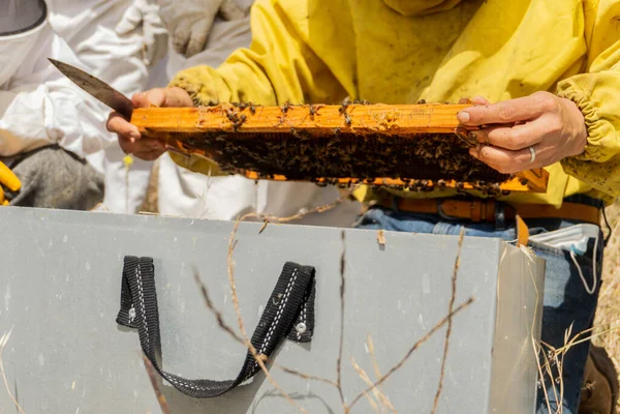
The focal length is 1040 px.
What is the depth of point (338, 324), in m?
0.983
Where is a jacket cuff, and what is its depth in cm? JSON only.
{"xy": [590, 122], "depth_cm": 111.0}
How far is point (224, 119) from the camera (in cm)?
120.3
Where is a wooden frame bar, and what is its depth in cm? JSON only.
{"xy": [320, 125], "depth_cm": 115.5}
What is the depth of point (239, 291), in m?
1.018
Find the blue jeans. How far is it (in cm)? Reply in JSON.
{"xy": [556, 286], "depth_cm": 132.2}
